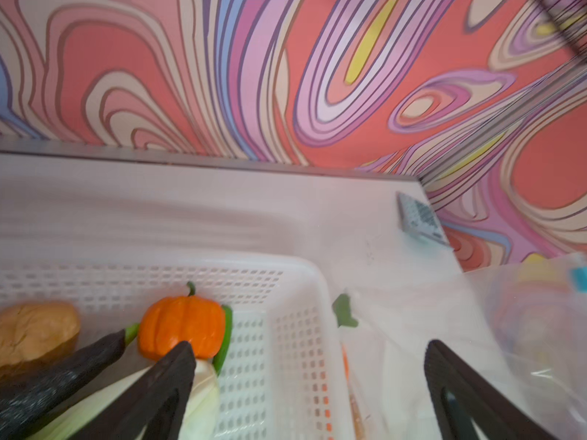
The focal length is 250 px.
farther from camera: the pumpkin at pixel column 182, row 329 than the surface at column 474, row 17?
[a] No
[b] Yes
[a] No
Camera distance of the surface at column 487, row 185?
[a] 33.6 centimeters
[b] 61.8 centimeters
[b] 61.8 centimeters
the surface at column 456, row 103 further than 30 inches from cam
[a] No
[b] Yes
[a] No
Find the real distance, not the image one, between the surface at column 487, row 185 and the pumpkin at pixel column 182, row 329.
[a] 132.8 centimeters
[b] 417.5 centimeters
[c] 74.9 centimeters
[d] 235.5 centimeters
[c] 74.9 centimeters
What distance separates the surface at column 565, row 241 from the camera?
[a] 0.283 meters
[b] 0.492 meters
[b] 0.492 meters
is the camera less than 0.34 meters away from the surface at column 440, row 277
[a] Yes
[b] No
[b] No
